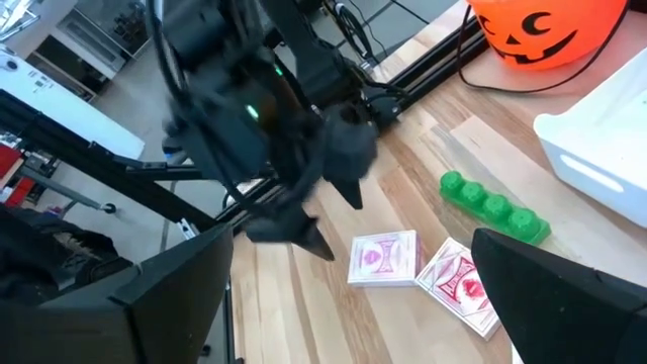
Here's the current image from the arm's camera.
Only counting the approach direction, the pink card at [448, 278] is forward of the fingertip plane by 0.204 m.
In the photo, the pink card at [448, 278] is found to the right of the gripper.
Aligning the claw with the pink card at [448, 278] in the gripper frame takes 0.125 m to the right and 0.168 m down.
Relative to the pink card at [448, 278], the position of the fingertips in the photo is higher.
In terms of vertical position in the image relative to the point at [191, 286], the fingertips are further up.
